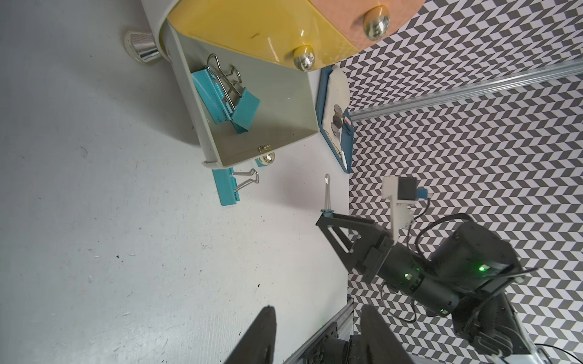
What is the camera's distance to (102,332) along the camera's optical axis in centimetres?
17.1

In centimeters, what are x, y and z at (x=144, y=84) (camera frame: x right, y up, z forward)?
(-16.2, 10.2, 20.5)

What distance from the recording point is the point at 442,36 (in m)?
0.55

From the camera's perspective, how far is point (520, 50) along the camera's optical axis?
0.58 m

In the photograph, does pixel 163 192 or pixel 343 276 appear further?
pixel 343 276

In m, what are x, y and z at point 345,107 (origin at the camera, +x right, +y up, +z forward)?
(0.146, 0.283, 0.734)

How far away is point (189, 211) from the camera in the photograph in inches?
9.59

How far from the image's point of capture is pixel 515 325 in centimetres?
24.4

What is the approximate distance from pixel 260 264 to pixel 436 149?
0.76m

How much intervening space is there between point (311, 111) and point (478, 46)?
0.59m

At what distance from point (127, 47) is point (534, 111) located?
1022mm

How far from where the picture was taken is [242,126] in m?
0.28

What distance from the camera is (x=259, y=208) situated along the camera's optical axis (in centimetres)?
35.3

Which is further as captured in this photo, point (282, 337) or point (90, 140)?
point (282, 337)

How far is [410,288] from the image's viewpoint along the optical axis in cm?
27.1

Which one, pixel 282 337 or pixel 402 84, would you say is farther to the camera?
pixel 402 84

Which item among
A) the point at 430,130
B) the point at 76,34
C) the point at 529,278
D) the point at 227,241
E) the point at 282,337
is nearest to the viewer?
the point at 76,34

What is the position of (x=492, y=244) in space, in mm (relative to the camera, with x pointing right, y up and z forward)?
(211, -55, 230)

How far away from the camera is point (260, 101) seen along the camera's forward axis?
31.5cm

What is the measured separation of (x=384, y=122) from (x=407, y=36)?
339mm

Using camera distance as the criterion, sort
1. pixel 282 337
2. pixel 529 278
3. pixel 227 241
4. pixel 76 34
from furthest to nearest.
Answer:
pixel 529 278
pixel 282 337
pixel 227 241
pixel 76 34

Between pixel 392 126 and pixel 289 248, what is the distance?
2.226 ft

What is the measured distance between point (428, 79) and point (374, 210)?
0.48 metres
